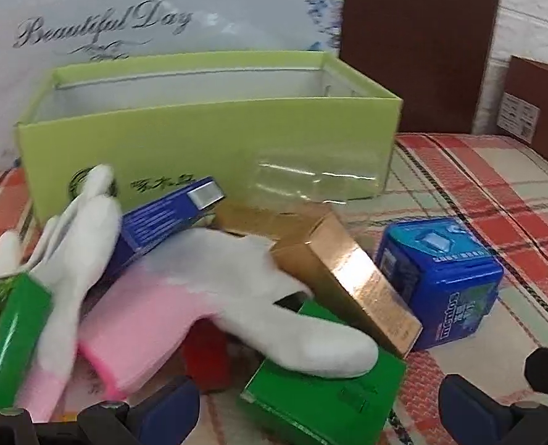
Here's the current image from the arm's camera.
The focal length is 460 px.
Comparing point column 150, row 241 with point column 23, row 239, the nearer to the camera is point column 150, row 241.
A string stretched from point column 150, row 241 to point column 363, row 8 would measure 14.5 in.
As far as I can tell, point column 126, row 330 is 7.0 in from the camera.
